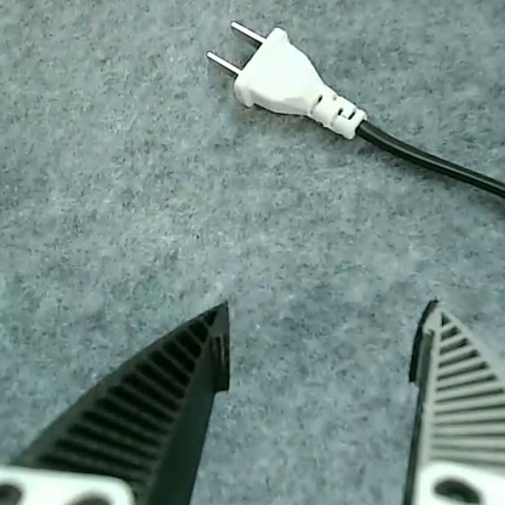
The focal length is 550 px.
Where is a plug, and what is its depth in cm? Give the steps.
Pixel: (281, 82)
Opposite edges: (264, 108), (310, 62)
Apparent size = √((310 − 264)² + (108 − 62)²) = 65 px
Physical size ≈ 1.9 cm
Depth = focal length × physical size / apparent size = 550 × 1.9 / 65 = 16.1 cm
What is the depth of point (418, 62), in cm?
16.7
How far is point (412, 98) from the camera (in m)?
0.165
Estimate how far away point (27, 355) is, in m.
0.170
